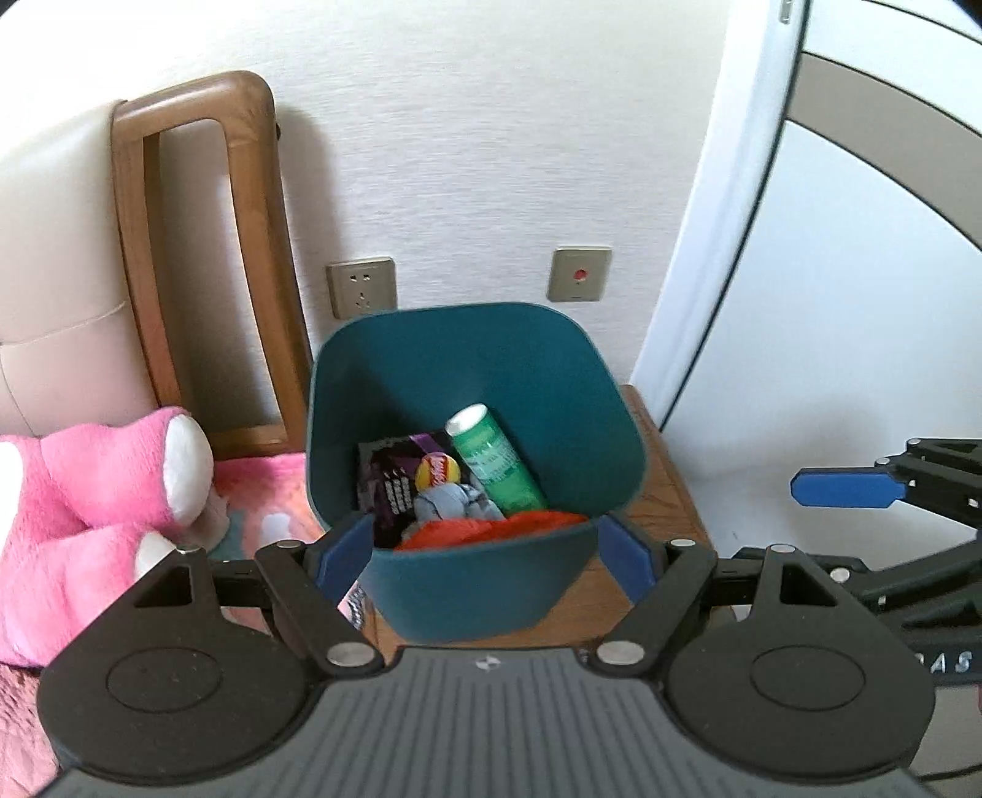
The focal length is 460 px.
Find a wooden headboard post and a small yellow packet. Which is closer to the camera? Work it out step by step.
Wooden headboard post: pixel (261, 245), depth ≈ 41.4 cm
Small yellow packet: pixel (436, 470), depth ≈ 48.9 cm
Compare the depths: 41.4 < 48.9
Answer: wooden headboard post
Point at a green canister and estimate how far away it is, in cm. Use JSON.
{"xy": [497, 457], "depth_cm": 47.8}
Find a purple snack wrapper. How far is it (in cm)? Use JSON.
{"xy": [399, 468], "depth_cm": 48.5}
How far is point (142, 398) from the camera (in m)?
0.461
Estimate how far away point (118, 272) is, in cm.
36.5
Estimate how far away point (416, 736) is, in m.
0.045
